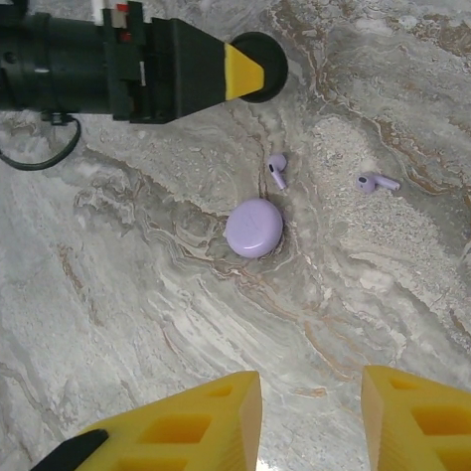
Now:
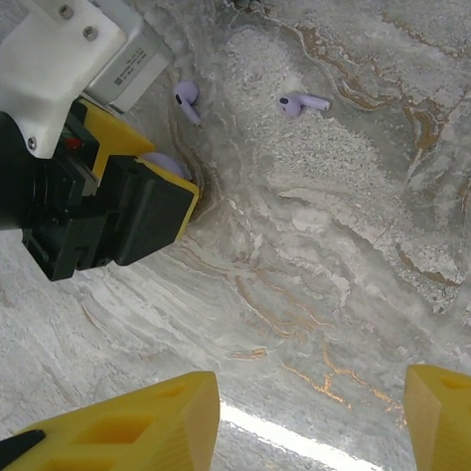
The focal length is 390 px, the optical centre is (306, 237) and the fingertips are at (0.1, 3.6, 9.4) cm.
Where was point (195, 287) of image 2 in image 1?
[267, 327]
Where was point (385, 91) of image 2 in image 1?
[448, 180]
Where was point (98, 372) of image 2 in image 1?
[171, 392]
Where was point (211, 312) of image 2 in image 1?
[279, 351]
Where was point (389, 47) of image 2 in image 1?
[453, 144]
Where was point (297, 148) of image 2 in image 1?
[368, 219]
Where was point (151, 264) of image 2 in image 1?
[229, 302]
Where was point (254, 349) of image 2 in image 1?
[315, 388]
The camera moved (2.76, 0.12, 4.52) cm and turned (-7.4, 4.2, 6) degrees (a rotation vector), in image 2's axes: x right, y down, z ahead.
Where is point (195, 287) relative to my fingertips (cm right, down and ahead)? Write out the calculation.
Same point in image 1: (267, 327)
Lens distortion: small
With the camera's turn undone = (267, 327) rotated by (7.4, -4.2, -6) degrees = (246, 281)
Shift in x = 246 - 195 = 51 px
Pixels from centre = 246 - 306 = -60 px
Depth = (focal length * move right - pixels from centre * move ahead) / shift = (390 * 2.76 - (-60) * 4.52) / 51 = (1076.4 - (-271.2)) / 51 = 1347.6 / 51 = 26.4 cm
Right of the camera = (x - centre x) * depth / focal length = (195 - 306) * 26.4 / 390 = -7.5 cm
Down from the camera = (y - centre y) * depth / focal length = (287 - 237) * 26.4 / 390 = 3.4 cm
From the fingertips = (right, down, depth) - fingertips = (-7.5, 3.4, 26.4) - (0.1, 3.6, 9.4) = (-7.6, -0.2, 17.0) cm
Would the fingertips close on that exact spot? no
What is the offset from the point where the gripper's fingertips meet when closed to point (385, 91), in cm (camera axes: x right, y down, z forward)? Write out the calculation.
Same point in image 1: (448, 180)
Lens distortion: small
With the camera's turn undone = (448, 180) rotated by (7.4, -4.2, -6) degrees = (411, 116)
Shift in x = 411 - 385 = 26 px
Pixels from centre = 411 - 306 = 105 px
Depth = (focal length * move right - pixels from centre * move ahead) / shift = (390 * 2.76 - 105 * 4.52) / 26 = (1076.4 - 474.6) / 26 = 601.8 / 26 = 23.1 cm
Right of the camera = (x - centre x) * depth / focal length = (385 - 306) * 23.1 / 390 = 4.7 cm
Down from the camera = (y - centre y) * depth / focal length = (91 - 237) * 23.1 / 390 = -8.6 cm
From the fingertips = (right, down, depth) - fingertips = (4.7, -8.6, 23.1) - (0.1, 3.6, 9.4) = (4.6, -12.2, 13.7) cm
Would the fingertips close on that exact spot? no
